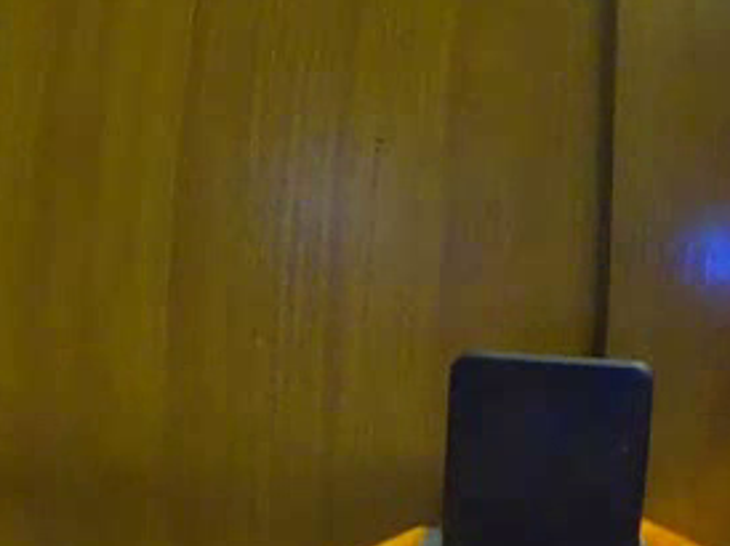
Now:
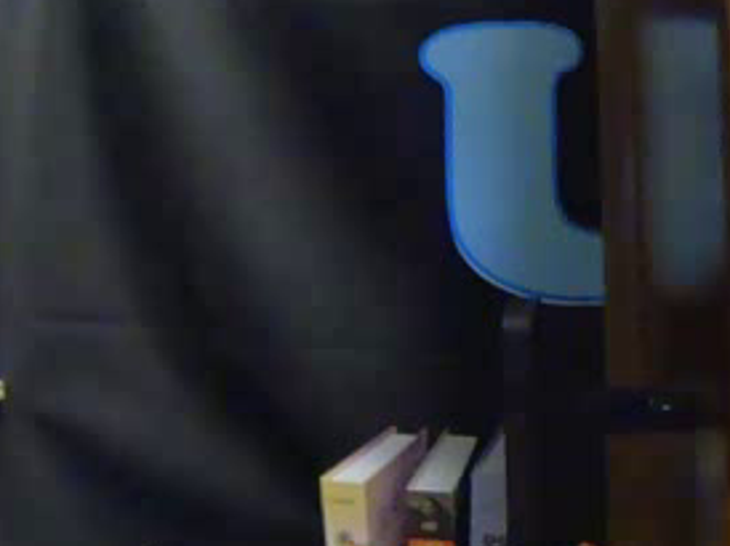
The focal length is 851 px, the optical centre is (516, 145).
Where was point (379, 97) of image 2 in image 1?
out of view
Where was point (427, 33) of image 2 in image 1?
out of view
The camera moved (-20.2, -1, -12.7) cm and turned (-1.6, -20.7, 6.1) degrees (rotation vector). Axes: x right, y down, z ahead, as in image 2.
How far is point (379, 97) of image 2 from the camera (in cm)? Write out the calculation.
Match in image 1: out of view, so can't triangulate
Depth ≈ 86.9 cm
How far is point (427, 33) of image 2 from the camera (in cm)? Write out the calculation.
Match in image 1: out of view, so can't triangulate
Depth ≈ 87.1 cm
